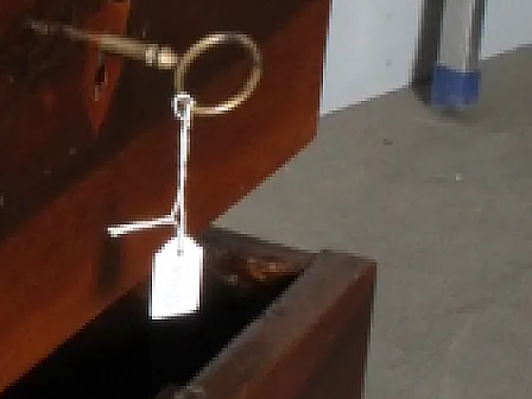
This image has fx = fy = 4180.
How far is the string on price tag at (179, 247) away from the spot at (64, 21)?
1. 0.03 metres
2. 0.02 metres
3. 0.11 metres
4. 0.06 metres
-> 3
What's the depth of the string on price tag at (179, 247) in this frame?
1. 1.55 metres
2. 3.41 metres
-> 1
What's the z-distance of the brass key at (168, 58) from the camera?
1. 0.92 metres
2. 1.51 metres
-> 2
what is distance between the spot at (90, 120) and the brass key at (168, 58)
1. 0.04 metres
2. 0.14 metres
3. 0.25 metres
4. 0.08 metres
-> 1
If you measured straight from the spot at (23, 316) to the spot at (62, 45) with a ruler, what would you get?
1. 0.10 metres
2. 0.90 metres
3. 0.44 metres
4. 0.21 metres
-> 1
